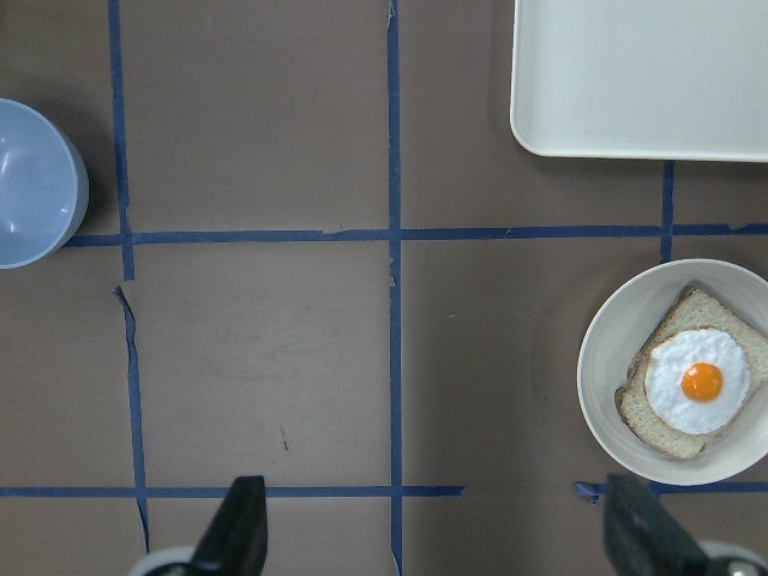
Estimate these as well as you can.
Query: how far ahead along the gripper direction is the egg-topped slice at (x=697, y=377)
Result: The egg-topped slice at (x=697, y=377): 0.308 m.
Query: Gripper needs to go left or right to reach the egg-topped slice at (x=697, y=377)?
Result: Hmm, right.
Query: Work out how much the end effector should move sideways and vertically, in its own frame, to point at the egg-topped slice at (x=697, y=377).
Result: You'd move 0.248 m to the right and 0.051 m down.
